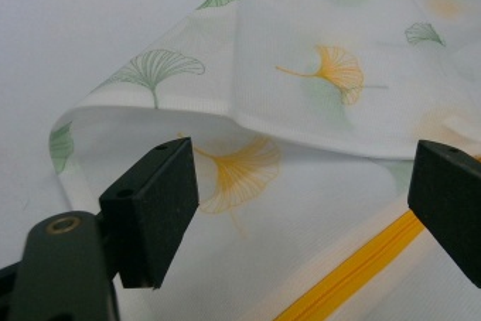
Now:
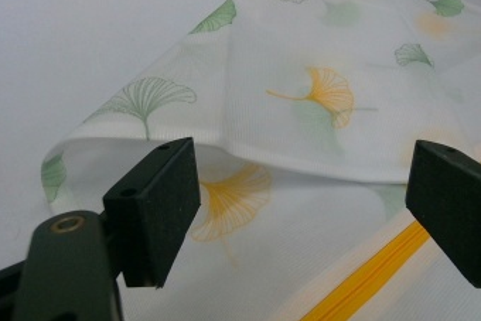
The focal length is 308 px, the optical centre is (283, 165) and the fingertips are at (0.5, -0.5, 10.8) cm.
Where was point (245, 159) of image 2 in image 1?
[254, 130]
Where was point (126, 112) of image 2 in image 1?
[134, 82]
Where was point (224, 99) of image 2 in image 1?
[232, 71]
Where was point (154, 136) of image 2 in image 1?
[163, 105]
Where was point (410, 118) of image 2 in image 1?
[421, 96]
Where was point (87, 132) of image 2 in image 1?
[95, 101]
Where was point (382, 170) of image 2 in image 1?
[393, 146]
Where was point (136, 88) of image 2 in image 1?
[144, 59]
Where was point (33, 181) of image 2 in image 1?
[40, 152]
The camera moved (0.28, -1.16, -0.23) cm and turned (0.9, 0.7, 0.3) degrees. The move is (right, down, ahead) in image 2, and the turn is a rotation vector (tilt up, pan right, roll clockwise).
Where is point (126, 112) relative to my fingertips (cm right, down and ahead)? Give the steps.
Same point in image 1: (134, 82)
Lens distortion: small
Without the rotation = (134, 82) rotated by (-0.9, -0.7, -0.3) degrees = (130, 87)
Shift in y = 87 - 112 = -25 px
Pixels from centre = 87 - 165 = -78 px
Depth = (focal length * move down - pixels from centre * move ahead) / shift = (308 * (-1.16) - (-78) * (-0.23)) / (-25) = (-357.28 - 17.94) / (-25) = -375.22 / (-25) = 15.0 cm
Right of the camera = (x - centre x) * depth / focal length = (126 - 283) * 15.0 / 308 = -7.6 cm
Down from the camera = (y - centre y) * depth / focal length = (112 - 165) * 15.0 / 308 = -2.6 cm
Offset = (right, down, depth) - fingertips = (-7.6, -2.6, 15.0) - (0.5, -0.5, 10.8) = (-8.1, -2.1, 4.2) cm
Between the fingers? no
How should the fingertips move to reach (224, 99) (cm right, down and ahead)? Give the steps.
Same point in image 1: (232, 71)
Lens distortion: small
Without the rotation = (232, 71) rotated by (-0.9, -0.7, -0.3) degrees = (228, 76)
Shift in y = 76 - 99 = -23 px
Pixels from centre = 76 - 165 = -89 px
Depth = (focal length * move down - pixels from centre * move ahead) / shift = (308 * (-1.16) - (-89) * (-0.23)) / (-23) = (-357.28 - 20.47) / (-23) = -377.75 / (-23) = 16.4 cm
Right of the camera = (x - centre x) * depth / focal length = (224 - 283) * 16.4 / 308 = -3.1 cm
Down from the camera = (y - centre y) * depth / focal length = (99 - 165) * 16.4 / 308 = -3.5 cm
Offset = (right, down, depth) - fingertips = (-3.1, -3.5, 16.4) - (0.5, -0.5, 10.8) = (-3.6, -3.0, 5.6) cm
Between the fingers? no
